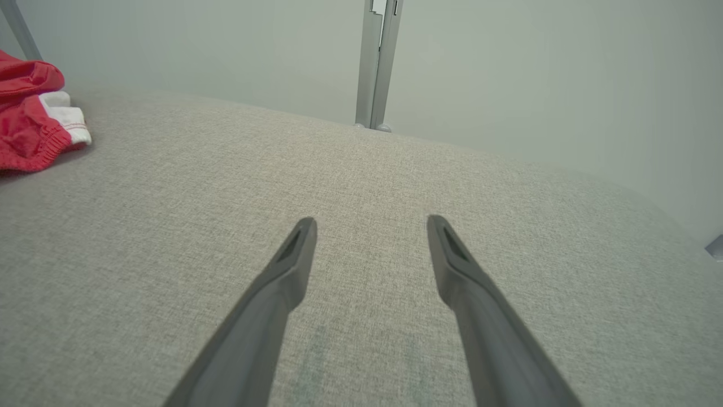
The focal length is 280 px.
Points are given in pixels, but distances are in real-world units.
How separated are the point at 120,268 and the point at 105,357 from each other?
4.8 centimetres

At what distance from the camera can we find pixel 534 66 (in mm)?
512

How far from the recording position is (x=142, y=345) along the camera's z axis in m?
0.121

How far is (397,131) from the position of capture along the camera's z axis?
0.644 m

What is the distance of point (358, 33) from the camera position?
1.738 feet

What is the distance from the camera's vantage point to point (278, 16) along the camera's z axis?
53.7 centimetres

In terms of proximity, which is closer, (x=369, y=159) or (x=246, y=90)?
(x=369, y=159)

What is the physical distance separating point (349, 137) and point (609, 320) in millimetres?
263

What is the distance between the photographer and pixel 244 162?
23.6cm

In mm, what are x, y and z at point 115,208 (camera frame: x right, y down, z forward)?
(-162, 5, 178)

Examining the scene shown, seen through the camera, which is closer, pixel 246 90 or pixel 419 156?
pixel 419 156

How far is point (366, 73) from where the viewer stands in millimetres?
573

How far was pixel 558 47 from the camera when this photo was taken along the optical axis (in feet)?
1.595

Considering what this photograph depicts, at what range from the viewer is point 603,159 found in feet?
1.938

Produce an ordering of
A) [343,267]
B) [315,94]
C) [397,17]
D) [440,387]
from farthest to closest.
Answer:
[315,94]
[397,17]
[343,267]
[440,387]

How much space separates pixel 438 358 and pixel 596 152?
0.674m

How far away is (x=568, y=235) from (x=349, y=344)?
7.66 inches

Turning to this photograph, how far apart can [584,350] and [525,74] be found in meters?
0.533

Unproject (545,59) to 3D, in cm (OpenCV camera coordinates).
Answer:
(33.8, -26.1, 50.1)

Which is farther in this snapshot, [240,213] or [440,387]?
[240,213]

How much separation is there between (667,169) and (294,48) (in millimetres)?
837

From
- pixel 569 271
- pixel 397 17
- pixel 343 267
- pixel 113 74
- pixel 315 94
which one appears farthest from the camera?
pixel 113 74

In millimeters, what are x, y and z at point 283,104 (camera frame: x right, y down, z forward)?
(-181, -225, 644)
